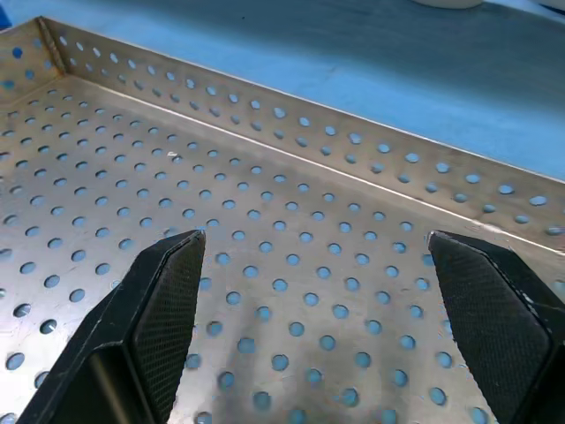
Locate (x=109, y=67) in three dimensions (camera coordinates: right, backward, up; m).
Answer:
(-0.111, -0.227, 0.097)

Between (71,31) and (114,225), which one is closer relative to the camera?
(114,225)

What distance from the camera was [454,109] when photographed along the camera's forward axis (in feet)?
0.82

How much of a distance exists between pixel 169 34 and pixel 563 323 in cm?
31.9

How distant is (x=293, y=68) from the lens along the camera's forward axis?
269mm

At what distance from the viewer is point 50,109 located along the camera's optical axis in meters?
0.23

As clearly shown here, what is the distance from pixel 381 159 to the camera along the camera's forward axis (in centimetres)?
18.6

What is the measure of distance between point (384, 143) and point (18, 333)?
18.6cm

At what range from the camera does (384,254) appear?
170mm

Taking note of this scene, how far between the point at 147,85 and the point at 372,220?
16.4cm

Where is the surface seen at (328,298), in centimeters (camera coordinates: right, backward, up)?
(2.3, -15.4, -3.7)

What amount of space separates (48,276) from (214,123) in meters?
0.12

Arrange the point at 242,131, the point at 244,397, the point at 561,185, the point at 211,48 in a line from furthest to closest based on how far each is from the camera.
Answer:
the point at 211,48 → the point at 242,131 → the point at 561,185 → the point at 244,397

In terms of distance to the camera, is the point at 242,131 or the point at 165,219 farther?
the point at 242,131

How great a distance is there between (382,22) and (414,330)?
1.011 feet

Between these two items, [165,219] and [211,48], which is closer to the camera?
[165,219]

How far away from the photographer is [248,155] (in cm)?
20.6

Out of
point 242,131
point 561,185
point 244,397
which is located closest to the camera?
point 244,397

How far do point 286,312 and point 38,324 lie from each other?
0.332 ft

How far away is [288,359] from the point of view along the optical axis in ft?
0.45

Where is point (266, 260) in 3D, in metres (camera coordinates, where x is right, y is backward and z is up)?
(-0.005, -0.165, -0.022)

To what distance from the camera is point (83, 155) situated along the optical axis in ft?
0.66

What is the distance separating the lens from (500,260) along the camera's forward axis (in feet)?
0.24
